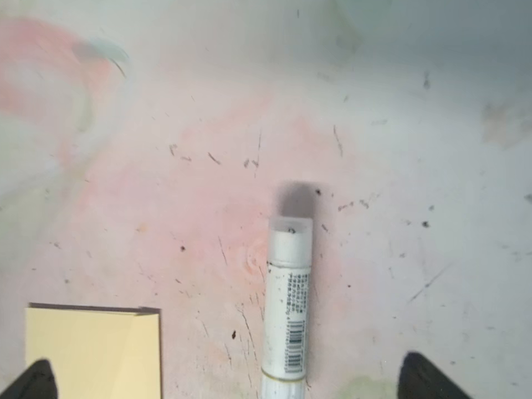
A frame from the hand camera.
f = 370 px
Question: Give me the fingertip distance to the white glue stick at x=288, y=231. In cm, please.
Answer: 12.2 centimetres

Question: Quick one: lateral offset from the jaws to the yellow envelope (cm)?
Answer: 8.3 centimetres left

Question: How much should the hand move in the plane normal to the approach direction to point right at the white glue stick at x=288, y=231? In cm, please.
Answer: 3.9 centimetres right, 3.8 centimetres down

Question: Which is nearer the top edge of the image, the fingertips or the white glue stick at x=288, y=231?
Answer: the white glue stick at x=288, y=231

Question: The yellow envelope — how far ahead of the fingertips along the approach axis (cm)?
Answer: 11.8 centimetres

